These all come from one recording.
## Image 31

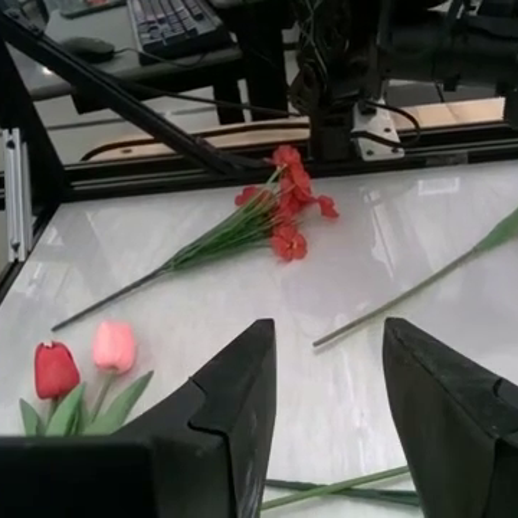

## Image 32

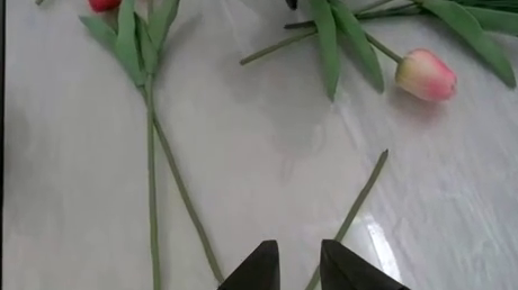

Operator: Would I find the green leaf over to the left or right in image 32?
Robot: right
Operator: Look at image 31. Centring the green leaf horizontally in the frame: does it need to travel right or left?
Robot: right
